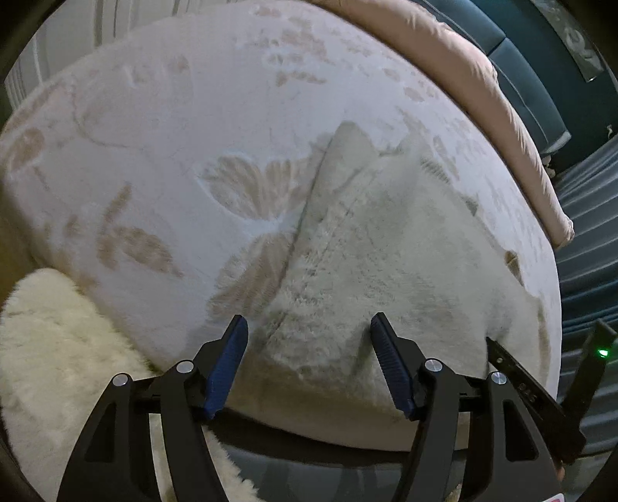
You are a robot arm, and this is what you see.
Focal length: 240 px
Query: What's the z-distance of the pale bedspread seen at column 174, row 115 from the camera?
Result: 5.3 in.
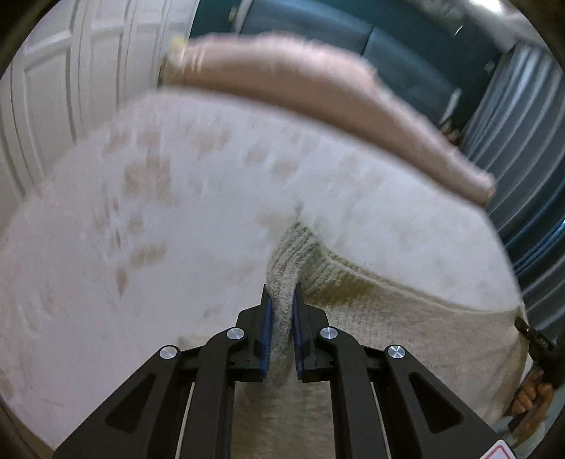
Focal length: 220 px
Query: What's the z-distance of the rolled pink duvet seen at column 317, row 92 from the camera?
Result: 22.7 in.
